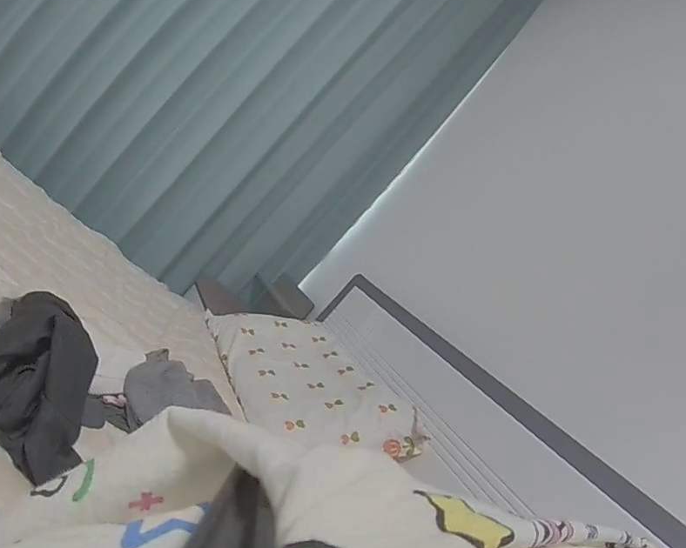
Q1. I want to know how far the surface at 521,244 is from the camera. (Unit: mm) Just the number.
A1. 1273

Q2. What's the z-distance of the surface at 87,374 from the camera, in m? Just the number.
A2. 0.525

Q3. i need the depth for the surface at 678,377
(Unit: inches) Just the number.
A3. 30.2

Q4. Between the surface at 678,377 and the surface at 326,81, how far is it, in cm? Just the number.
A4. 150.3

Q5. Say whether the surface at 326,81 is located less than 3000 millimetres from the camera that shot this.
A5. Yes.

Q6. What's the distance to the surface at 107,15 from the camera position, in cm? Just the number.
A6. 124.8

